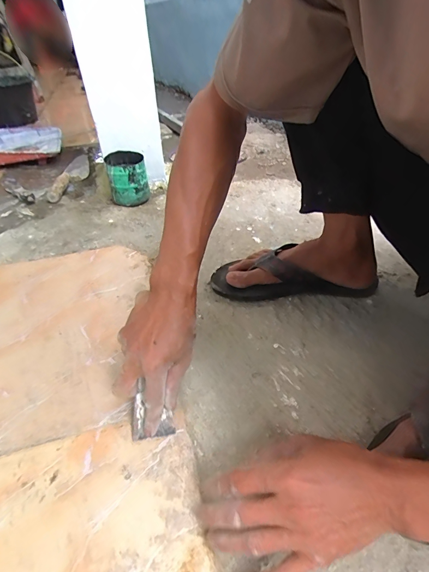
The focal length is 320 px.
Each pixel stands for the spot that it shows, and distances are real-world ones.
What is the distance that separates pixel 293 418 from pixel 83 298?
397 mm

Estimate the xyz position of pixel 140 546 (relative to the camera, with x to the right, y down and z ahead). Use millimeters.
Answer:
(-67, 236, 292)

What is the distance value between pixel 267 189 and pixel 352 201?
0.477 meters

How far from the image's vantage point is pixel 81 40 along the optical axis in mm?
680

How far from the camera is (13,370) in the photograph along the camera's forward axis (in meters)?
0.447

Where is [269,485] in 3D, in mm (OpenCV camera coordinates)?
(45, 161, 260)

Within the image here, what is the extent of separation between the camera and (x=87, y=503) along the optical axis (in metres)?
0.320

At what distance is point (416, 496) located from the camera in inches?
9.49

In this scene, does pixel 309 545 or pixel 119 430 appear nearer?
pixel 309 545

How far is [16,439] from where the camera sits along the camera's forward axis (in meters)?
0.373

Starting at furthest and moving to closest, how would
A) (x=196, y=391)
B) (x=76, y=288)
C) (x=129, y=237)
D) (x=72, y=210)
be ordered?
(x=72, y=210) > (x=129, y=237) > (x=76, y=288) > (x=196, y=391)

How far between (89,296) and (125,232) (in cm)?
22.5

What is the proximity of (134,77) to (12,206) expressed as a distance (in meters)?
0.474

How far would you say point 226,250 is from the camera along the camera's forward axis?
0.656 m

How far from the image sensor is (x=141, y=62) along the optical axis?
753 mm

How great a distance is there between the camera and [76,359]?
0.460m

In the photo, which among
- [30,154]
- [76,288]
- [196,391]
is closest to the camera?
[196,391]

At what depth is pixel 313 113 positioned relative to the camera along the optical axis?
0.350m

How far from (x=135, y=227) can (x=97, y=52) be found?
15.33 inches

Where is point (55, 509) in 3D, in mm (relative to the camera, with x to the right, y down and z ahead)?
(-156, 219, 315)

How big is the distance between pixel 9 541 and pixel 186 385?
0.222 meters

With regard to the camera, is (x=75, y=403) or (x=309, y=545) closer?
(x=309, y=545)

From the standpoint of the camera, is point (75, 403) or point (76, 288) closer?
point (75, 403)
